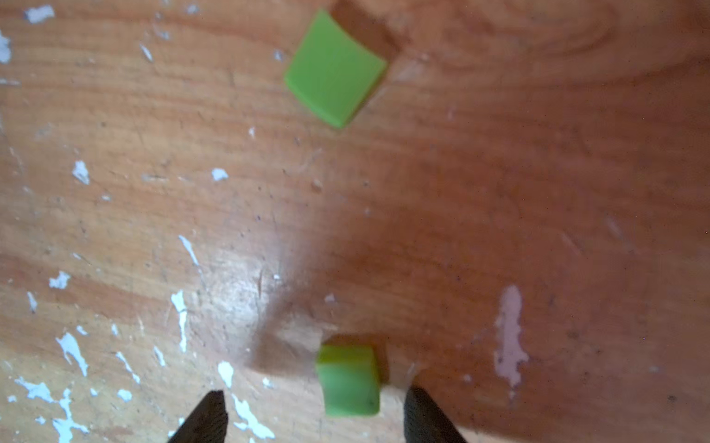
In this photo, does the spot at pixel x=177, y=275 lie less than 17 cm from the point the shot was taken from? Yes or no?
yes

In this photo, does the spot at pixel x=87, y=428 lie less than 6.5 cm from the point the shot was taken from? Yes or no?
no

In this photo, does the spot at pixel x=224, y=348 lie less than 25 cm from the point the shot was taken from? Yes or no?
yes

